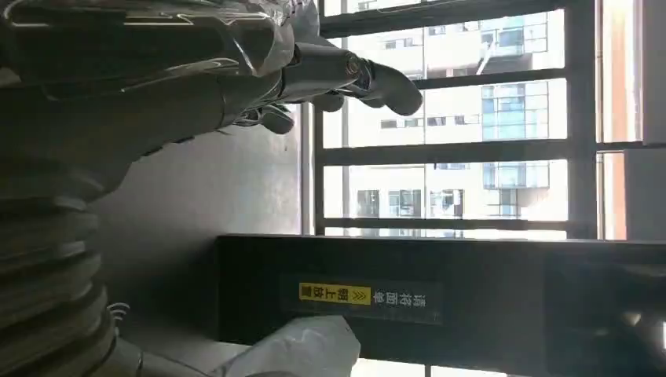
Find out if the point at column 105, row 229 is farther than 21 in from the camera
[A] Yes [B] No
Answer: B
